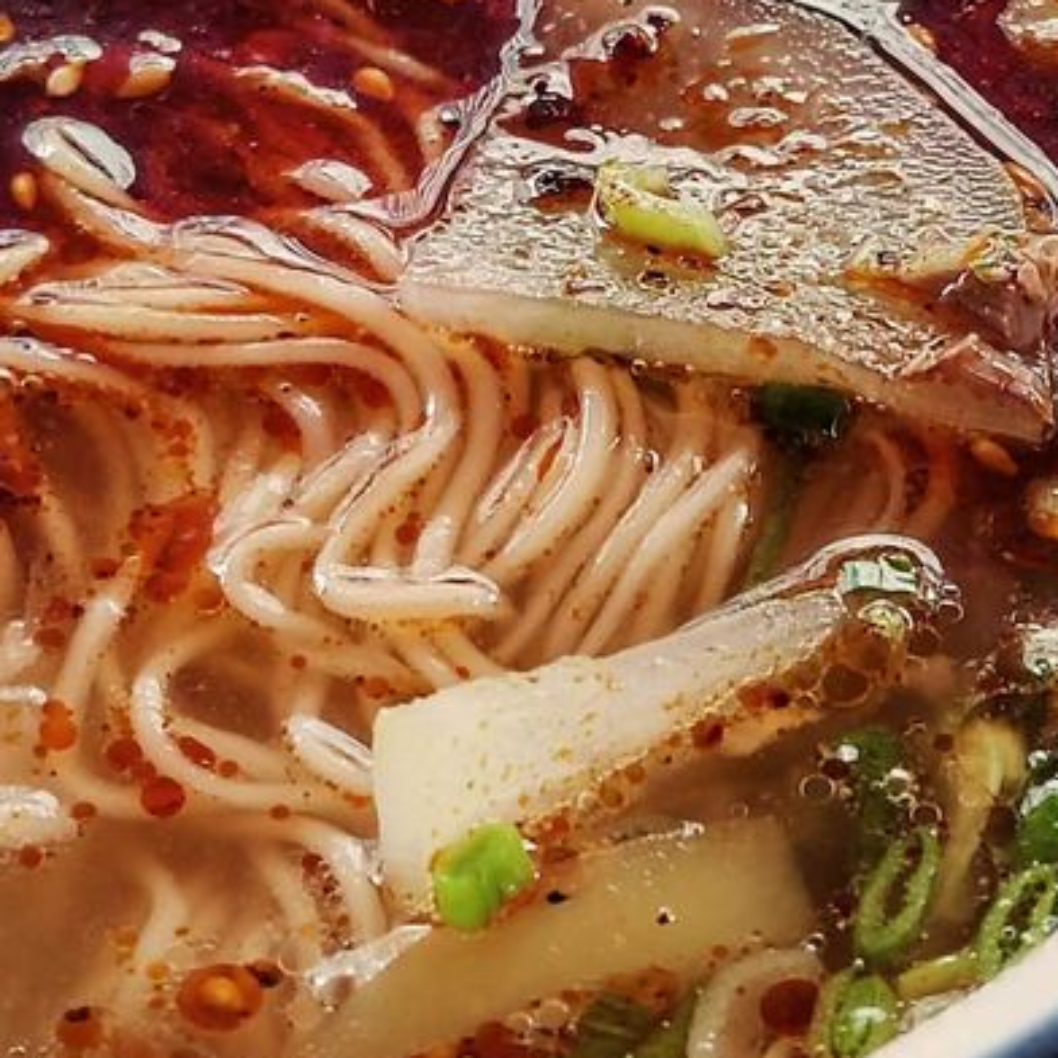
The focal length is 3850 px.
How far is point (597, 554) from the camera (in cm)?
33.1
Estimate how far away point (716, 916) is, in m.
0.304
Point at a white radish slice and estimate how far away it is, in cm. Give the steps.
Pixel: (584, 937)
Endpoints: (314, 1035), (794, 862)
Size in the image = √((794 − 314)² + (1035 − 862)²) = 510 px
Physical size ≈ 4.0 cm
Distance from the camera = focal length × physical size ÷ size in the image = 3850 × 4.0 ÷ 510 = 30.2 cm
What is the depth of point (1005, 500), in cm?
32.8
